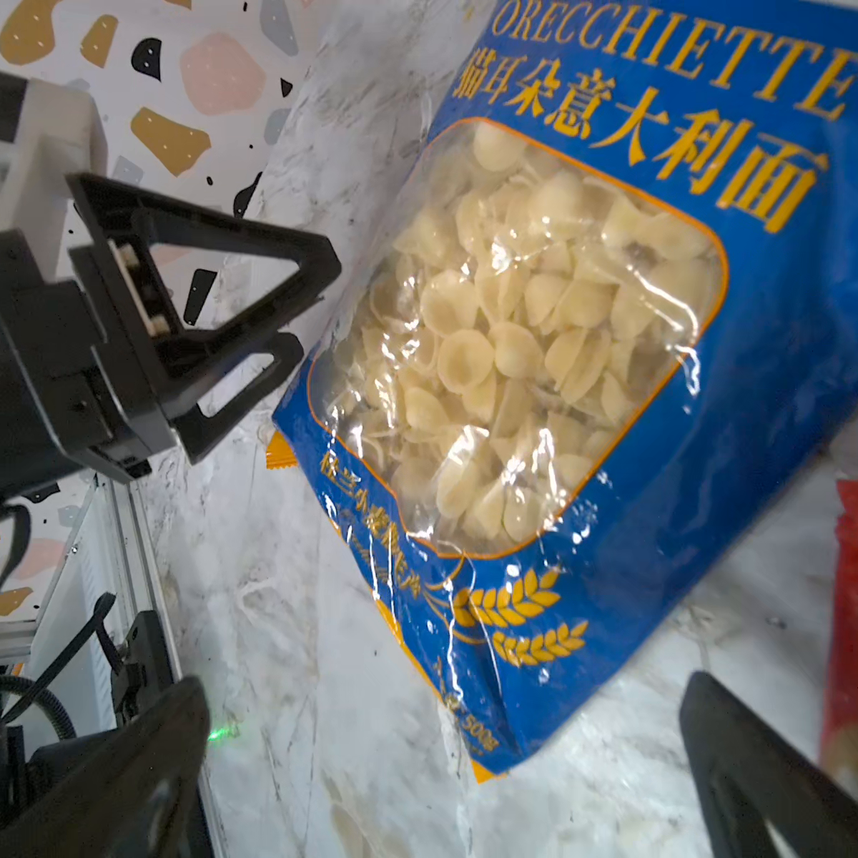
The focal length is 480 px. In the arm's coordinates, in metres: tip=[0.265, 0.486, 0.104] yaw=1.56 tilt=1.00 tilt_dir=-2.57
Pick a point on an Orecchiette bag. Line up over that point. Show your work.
Orecchiette bag: pixel (701, 186)
Where the gripper would land: (575, 662)
Error right in the picture: about 0.056 m
Error up in the picture: about 0.101 m
Picture right, in the arm's axes = (cos(yaw), sin(yaw)) = (cos(1.56), sin(1.56)) = (0.011, 1.000)
Picture up, in the arm's axes = (-sin(yaw), cos(yaw)) = (-1.000, 0.011)
Move = error right * picture right + error up * picture up = 0.056 * (0.011, 1.000) + 0.101 * (-1.000, 0.011) = (-0.100, 0.057) m
Goal = tip + move = (0.265, 0.486) + (-0.100, 0.057) = (0.165, 0.543) m
Distance to move = sqrt((-0.100)^2 + 0.057^2) = 0.115 m
Lined up to begin with (within 0.02 m)? 0.115 >= 0.02, so no
